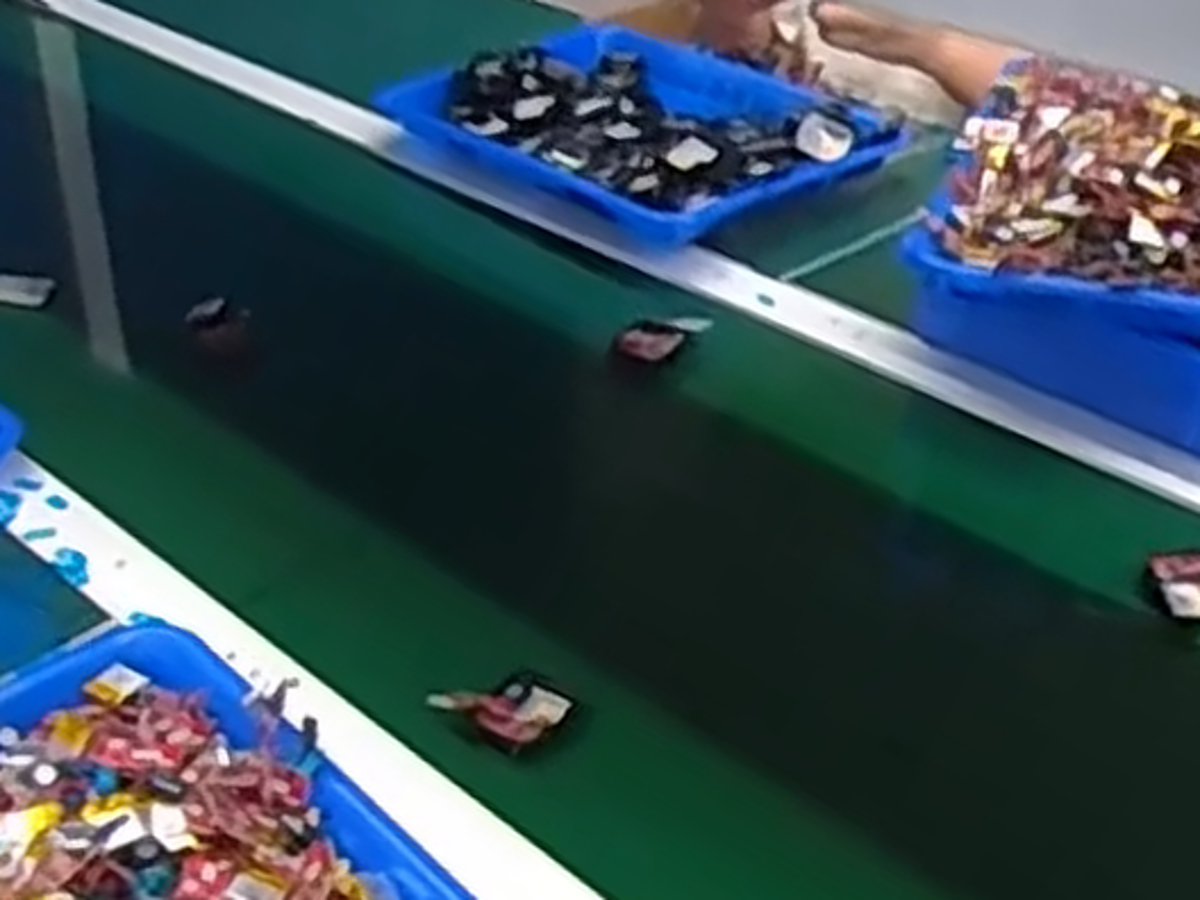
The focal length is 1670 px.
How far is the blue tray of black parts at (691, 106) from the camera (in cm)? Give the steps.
Opposite edges: (375, 99), (904, 142)
Physical span: about 38.7 cm
Span in pixels = sqrt((904 - 375)^2 + (142 - 99)^2) = 531 px
Depth = focal length * physical span / span in pixels = 1670 * 38.7 / 531 = 121.7 cm
